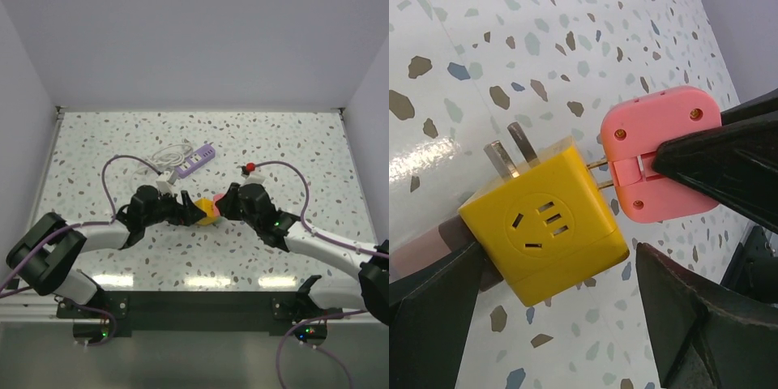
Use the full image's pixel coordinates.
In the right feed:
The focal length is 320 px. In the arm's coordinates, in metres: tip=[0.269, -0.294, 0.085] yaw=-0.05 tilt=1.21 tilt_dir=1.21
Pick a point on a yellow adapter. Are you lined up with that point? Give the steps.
Yellow adapter: at (542, 235)
Where the gripper would land if it went straight down: (558, 249)
Gap right in the picture ≈ -0.012 m
Gap up in the picture ≈ 0.005 m
Picture right, in the arm's axes = (cos(yaw), sin(yaw)) = (cos(-0.05), sin(-0.05)) = (0.999, -0.050)
Picture up, in the arm's axes = (-sin(yaw), cos(yaw)) = (0.050, 0.999)
Move = gap right × picture right + gap up × picture up = -0.012 × (0.999, -0.050) + 0.005 × (0.050, 0.999) = (-0.012, 0.006) m
Goal = tip + move = (0.269, -0.294) + (-0.012, 0.006) = (0.257, -0.288) m
Distance to move = √((-0.012)² + 0.006²) = 0.013 m
Lined up (within 0.02 m)? 0.013 < 0.02, so yes
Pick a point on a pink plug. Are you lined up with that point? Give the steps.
Pink plug: at (656, 126)
Where the gripper would land if it went straight down: (558, 249)
Gap right in the picture ≈ 0.026 m
Gap up in the picture ≈ 0.056 m
Picture right, in the arm's axes = (cos(yaw), sin(yaw)) = (cos(-0.05), sin(-0.05)) = (0.999, -0.050)
Picture up, in the arm's axes = (-sin(yaw), cos(yaw)) = (0.050, 0.999)
Move = gap right × picture right + gap up × picture up = 0.026 × (0.999, -0.050) + 0.056 × (0.050, 0.999) = (0.029, 0.055) m
Goal = tip + move = (0.269, -0.294) + (0.029, 0.055) = (0.298, -0.239) m
Distance to move = √(0.029² + 0.055²) = 0.062 m
Lined up (within 0.02 m)? 0.062 ≥ 0.02, so no
